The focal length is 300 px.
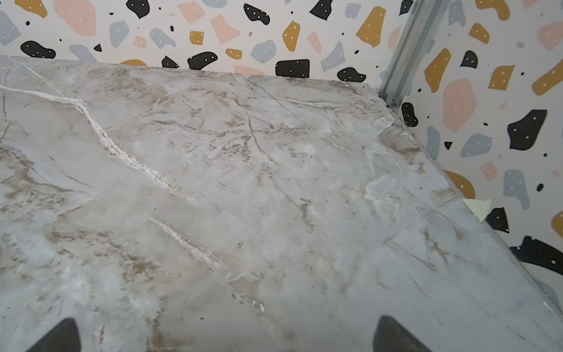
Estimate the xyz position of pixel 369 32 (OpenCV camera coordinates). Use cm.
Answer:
(12.8, -20.6, 48.0)

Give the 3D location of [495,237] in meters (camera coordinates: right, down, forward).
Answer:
(0.182, 0.049, 0.303)

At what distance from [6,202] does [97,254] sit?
93mm

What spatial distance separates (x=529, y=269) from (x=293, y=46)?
0.373m

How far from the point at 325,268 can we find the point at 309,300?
2.9 centimetres

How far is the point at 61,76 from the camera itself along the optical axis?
34.8 cm

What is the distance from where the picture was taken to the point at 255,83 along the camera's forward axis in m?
0.433

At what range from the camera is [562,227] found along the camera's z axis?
32.6 cm

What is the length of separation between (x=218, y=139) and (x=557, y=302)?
34.6cm

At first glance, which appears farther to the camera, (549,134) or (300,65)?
(300,65)

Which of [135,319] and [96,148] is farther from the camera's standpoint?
[96,148]

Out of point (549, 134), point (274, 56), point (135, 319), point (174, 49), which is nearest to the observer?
point (135, 319)

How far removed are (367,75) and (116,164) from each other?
0.422 m

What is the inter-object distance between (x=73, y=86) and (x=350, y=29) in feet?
1.322

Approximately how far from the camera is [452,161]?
1.443 feet

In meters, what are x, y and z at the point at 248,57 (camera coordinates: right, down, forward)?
(-0.055, -0.176, 0.463)

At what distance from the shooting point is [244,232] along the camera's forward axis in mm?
239

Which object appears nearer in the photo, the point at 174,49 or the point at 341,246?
the point at 341,246

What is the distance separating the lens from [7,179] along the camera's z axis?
217mm

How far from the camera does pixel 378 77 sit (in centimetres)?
53.0

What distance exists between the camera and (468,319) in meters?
0.233

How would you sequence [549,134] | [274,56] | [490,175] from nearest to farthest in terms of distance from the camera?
1. [549,134]
2. [490,175]
3. [274,56]

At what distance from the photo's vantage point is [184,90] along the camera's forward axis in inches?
14.96
